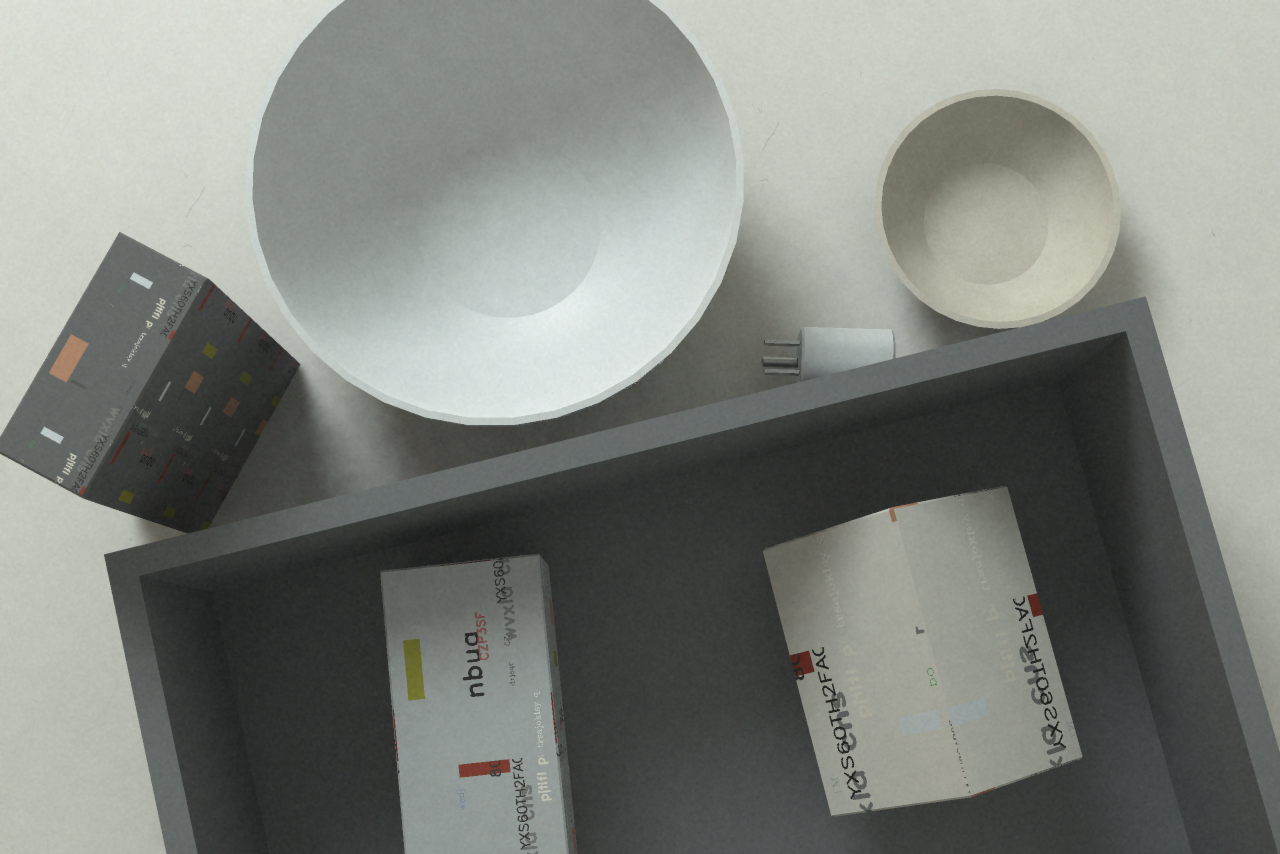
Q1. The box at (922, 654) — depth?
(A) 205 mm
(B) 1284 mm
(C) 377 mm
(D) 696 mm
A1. D

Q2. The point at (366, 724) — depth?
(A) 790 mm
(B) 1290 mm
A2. A

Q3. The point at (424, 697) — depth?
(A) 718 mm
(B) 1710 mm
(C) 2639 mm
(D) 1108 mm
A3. A

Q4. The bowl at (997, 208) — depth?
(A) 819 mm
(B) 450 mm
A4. A

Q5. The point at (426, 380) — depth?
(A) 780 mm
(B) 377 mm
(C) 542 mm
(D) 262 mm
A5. A

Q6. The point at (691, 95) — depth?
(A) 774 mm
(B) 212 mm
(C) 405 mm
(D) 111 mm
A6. A

